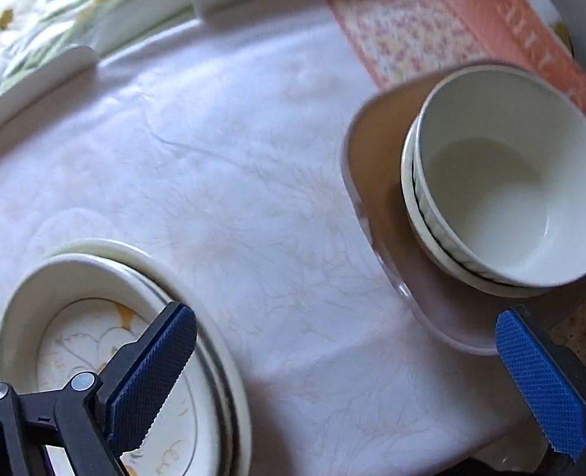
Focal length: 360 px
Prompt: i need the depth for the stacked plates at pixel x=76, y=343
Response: 19.9 cm

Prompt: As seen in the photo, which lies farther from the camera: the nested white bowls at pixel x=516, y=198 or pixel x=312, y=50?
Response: Pixel x=312, y=50

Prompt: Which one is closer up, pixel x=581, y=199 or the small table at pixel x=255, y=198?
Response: Pixel x=581, y=199

